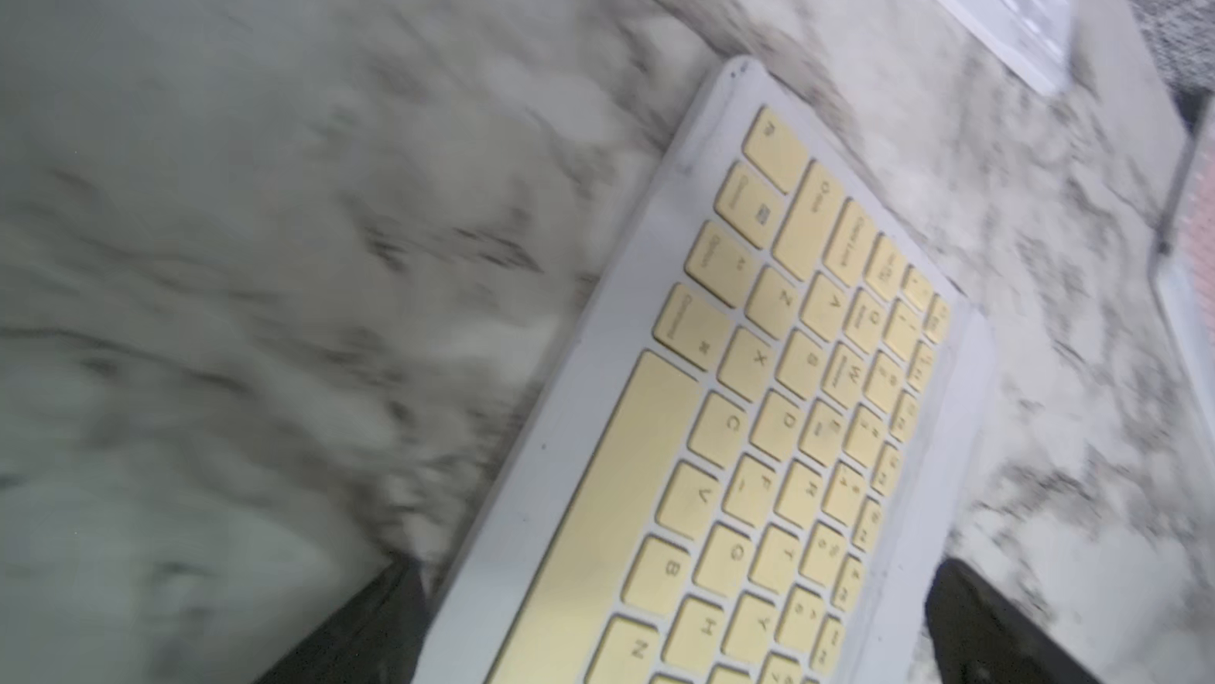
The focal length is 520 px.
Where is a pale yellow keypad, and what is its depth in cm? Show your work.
Location: (750, 203)
Edges: (724, 182), (777, 228)
Size in the image = sqrt((777 - 724)**2 + (228 - 182)**2) = 70 px
Actual size ~ 1.7 cm
Depth = focal length * actual size / size in the image = 520 * 1.7 / 70 = 12.6 cm
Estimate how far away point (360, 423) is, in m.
0.082
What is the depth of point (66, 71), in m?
0.065
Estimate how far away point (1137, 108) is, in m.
0.224
